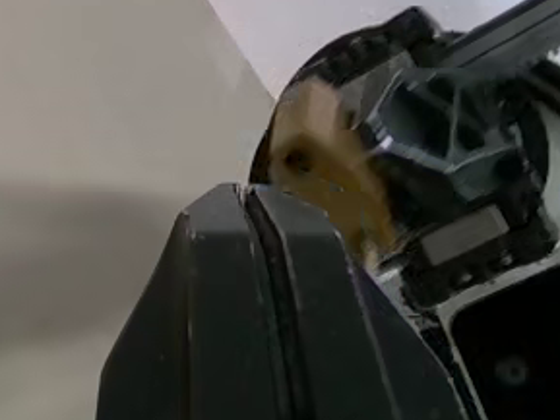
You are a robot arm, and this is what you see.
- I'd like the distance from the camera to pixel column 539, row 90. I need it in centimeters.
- approximately 19.1 centimeters
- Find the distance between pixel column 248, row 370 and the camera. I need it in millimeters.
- approximately 64 millimeters
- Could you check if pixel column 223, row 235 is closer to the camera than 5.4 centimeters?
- no
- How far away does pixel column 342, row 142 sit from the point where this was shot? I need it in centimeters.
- approximately 15.8 centimeters
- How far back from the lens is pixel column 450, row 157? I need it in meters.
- approximately 0.166 meters
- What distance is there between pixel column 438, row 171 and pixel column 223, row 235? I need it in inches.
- approximately 3.8 inches
